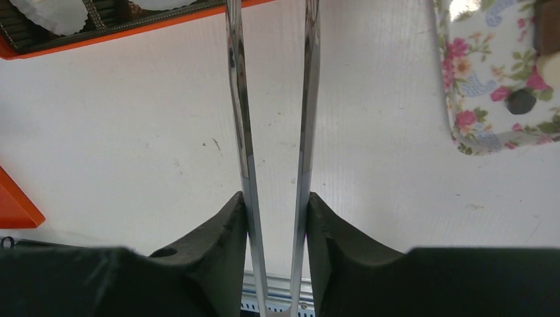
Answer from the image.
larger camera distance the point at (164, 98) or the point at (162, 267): The point at (164, 98)
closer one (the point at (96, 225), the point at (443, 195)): The point at (443, 195)
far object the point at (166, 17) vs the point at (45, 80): The point at (45, 80)
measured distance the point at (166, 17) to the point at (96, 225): 40.9 cm
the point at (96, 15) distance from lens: 22.4 cm
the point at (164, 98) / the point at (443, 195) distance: 32.1 cm
